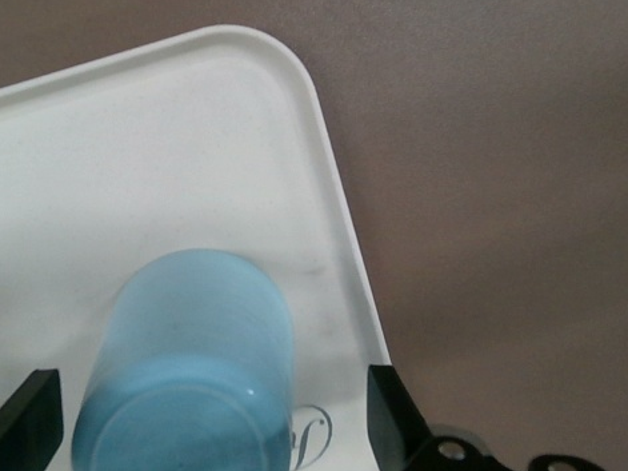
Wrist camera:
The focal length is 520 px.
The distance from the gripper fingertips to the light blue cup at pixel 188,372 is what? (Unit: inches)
roughly 1.6 inches
